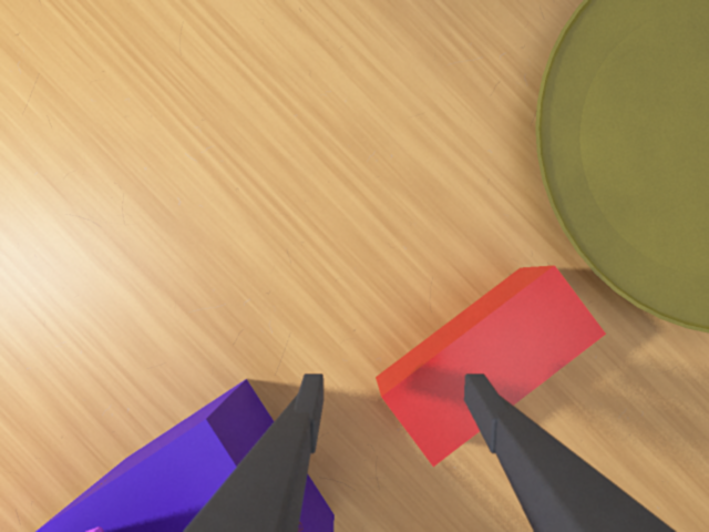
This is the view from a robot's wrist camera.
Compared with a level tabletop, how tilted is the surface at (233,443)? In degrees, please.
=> 90 degrees.
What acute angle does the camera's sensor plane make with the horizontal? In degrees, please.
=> 2 degrees.
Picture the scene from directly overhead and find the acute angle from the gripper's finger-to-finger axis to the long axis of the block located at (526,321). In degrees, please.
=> 36 degrees.
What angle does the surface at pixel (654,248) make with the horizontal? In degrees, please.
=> 0 degrees.
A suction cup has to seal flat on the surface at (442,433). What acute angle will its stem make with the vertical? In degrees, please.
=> 0 degrees.
